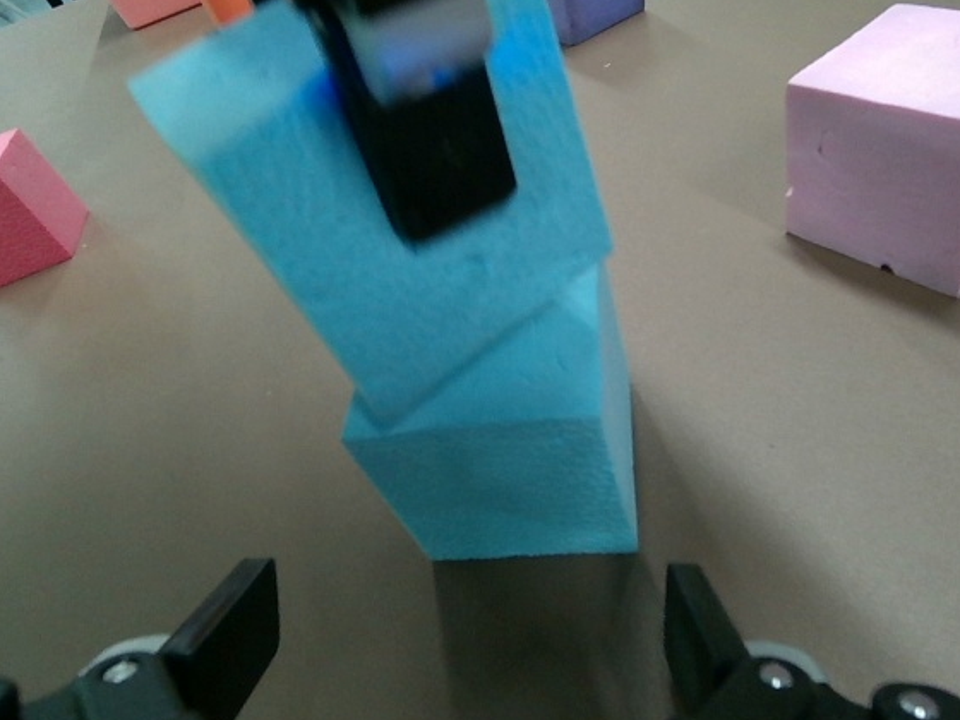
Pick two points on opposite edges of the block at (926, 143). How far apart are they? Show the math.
True span ≈ 9.2 cm
Endpoints: (926, 7), (926, 285)
Span in pixels = 285 − 7 = 278 px
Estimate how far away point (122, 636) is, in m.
0.198
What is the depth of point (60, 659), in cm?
19.7
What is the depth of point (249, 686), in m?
0.134
